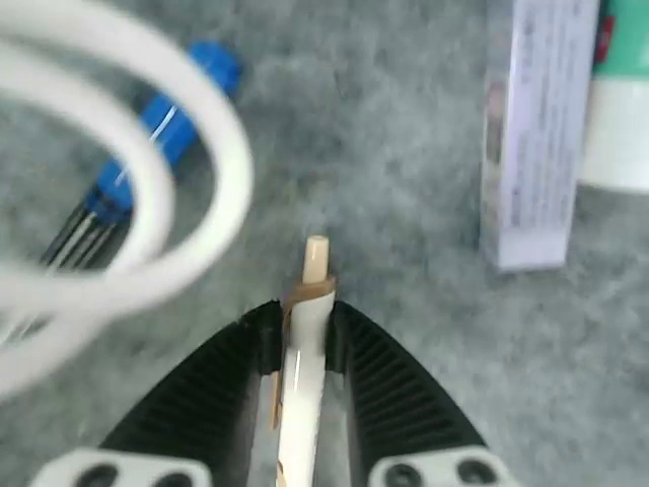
dist the pale rectangular box at pixel (x=534, y=132) to the white-and-green glue stick at pixel (x=619, y=101) (cm): 2
dist the surface at (x=76, y=258) to the cream pencil at pixel (x=314, y=262) (cm): 6
dist the surface at (x=497, y=256) to the surface at (x=596, y=239) (cm): 3
dist the surface at (x=506, y=81) to the surface at (x=504, y=420) (cm): 10
dist the surface at (x=533, y=385) to the surface at (x=309, y=201) (cm): 9
closer to viewer the cream pencil at pixel (x=314, y=262) vs the pale rectangular box at pixel (x=534, y=132): pale rectangular box
